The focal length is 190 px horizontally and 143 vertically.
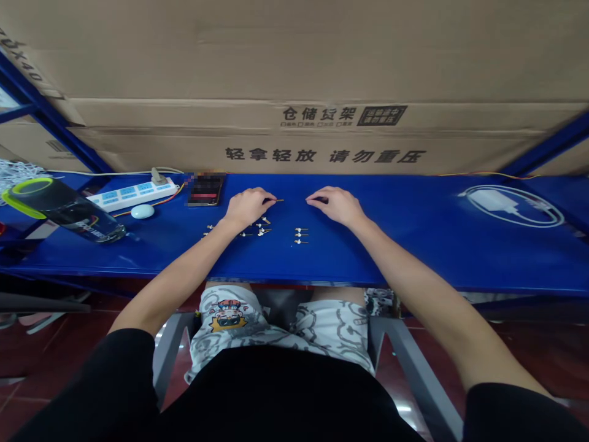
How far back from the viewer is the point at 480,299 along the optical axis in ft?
3.712

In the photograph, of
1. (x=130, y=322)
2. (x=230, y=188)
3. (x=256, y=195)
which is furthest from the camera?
(x=230, y=188)

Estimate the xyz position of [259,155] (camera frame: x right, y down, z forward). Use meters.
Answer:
(-0.093, -0.224, 0.498)

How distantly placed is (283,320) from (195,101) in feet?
2.480

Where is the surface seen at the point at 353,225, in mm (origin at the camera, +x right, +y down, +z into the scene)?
(107, 10, 387)

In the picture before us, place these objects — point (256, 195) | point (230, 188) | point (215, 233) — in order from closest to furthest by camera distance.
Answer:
point (215, 233) → point (256, 195) → point (230, 188)

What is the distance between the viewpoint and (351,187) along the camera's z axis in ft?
2.097

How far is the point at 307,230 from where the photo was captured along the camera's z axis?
1.376 ft

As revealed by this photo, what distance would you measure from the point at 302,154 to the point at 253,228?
0.931ft

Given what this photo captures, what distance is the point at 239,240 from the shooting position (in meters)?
0.392

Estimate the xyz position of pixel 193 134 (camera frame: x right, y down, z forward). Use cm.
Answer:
(-23.3, -26.5, 41.8)

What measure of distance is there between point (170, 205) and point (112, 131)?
25.5 cm

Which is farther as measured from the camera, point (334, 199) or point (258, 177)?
point (258, 177)

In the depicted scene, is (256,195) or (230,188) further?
(230,188)

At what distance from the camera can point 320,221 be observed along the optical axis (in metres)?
0.445

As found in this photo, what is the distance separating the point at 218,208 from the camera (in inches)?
17.87

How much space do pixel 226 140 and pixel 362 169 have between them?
14.76 inches

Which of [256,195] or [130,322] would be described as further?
[256,195]

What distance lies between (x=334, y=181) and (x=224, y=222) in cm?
38.5

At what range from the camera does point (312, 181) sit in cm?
58.1

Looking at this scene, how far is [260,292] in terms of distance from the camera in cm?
63.7

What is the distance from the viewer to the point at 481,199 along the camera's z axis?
0.540m

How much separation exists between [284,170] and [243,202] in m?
0.245
